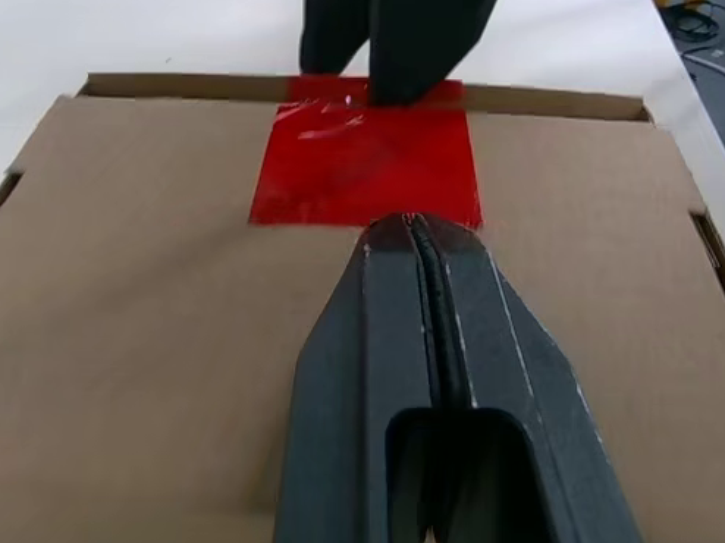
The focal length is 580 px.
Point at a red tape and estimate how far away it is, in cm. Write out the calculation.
Pixel: (345, 163)
Endpoints: (266, 149), (471, 153)
Size in the image = √((471 - 266)² + (153 - 149)²) = 205 px
Real size ≈ 4.5 cm
Distance from the camera = focal length × real size / size in the image = 580 × 4.5 / 205 = 12.7 cm
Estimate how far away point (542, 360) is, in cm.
6.4
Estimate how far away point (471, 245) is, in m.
0.09
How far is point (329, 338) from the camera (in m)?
0.07
